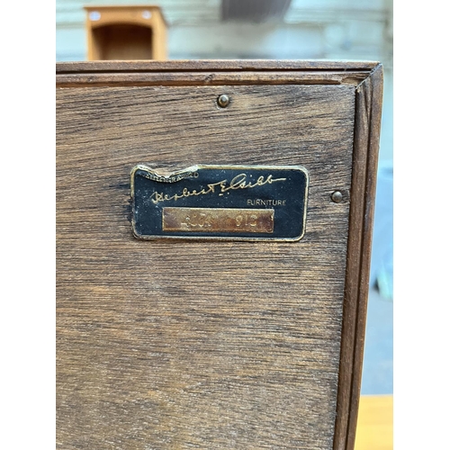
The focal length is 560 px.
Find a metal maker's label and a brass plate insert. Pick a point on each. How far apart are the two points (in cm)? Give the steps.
Metal maker's label: pixel (220, 202), depth ≈ 19.2 cm
Brass plate insert: pixel (218, 220), depth ≈ 19.4 cm
Difference in the image plane ≈ 0.6 cm
Depth difference = 19.4 - 19.2 = 0.2 cm
Distance = √(difference in the image plane² + depth difference²) = √(0.6² + 0.2²) = 0.6 cm
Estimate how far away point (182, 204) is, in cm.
19.3
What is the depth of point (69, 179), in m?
0.196
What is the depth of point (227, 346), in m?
0.202
